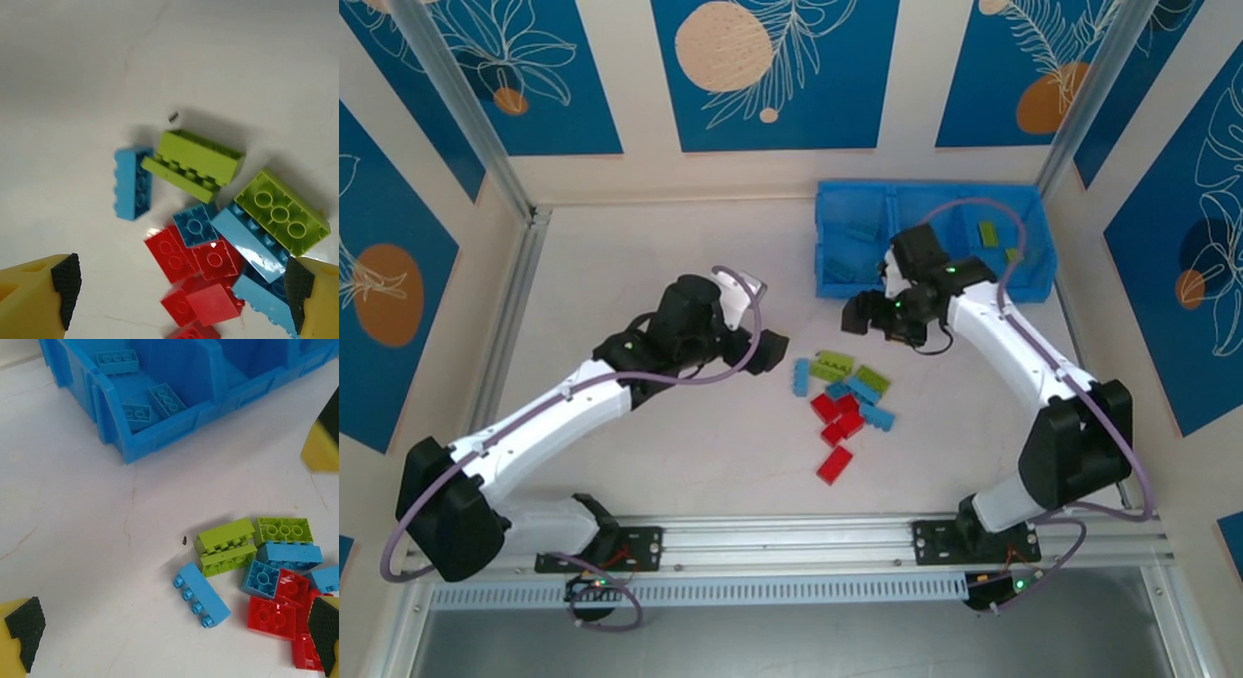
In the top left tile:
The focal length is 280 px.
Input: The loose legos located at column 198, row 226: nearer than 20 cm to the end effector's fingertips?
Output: yes
